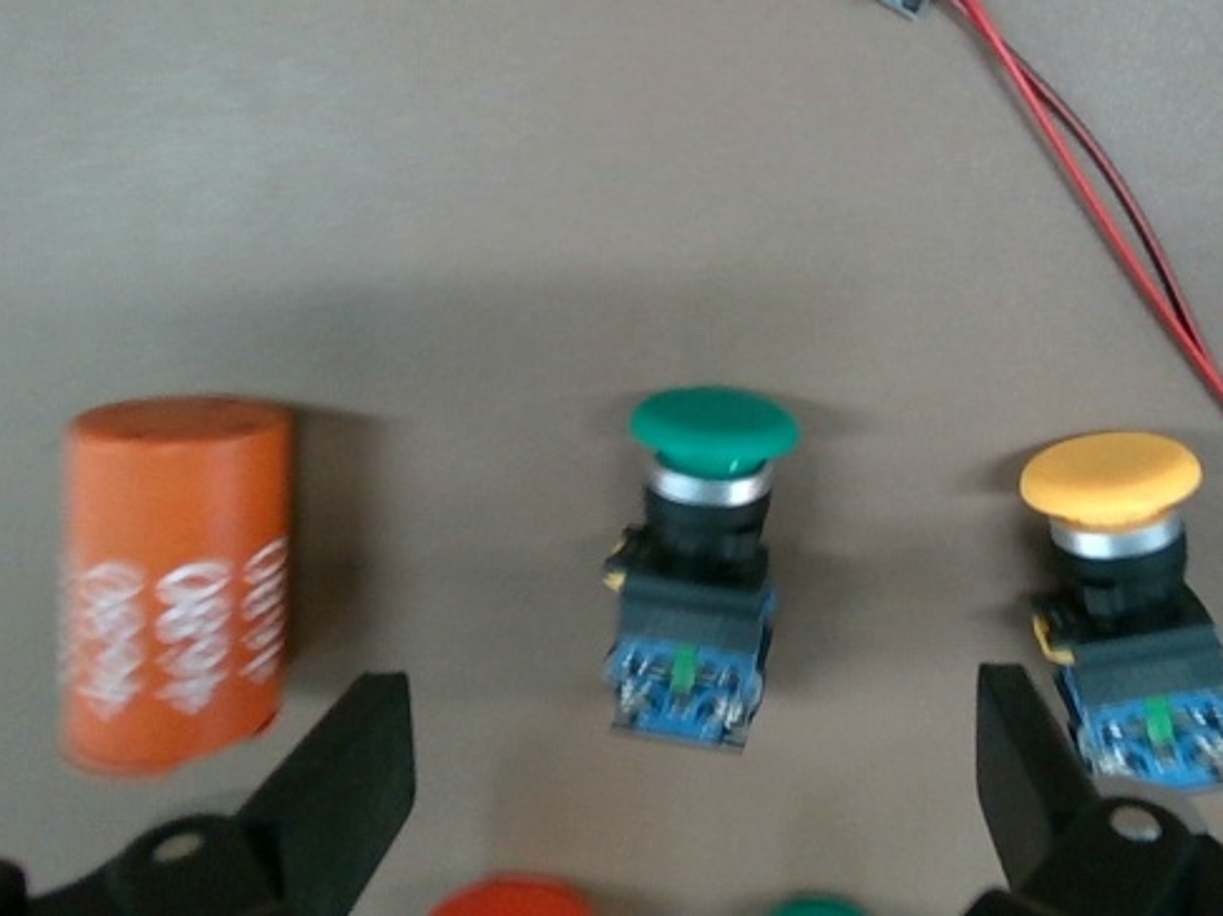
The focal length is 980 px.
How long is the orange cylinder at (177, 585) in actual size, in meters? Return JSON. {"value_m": 0.087}
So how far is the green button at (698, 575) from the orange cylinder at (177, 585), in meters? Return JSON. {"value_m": 0.119}
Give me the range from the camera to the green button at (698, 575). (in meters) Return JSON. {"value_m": 0.222}
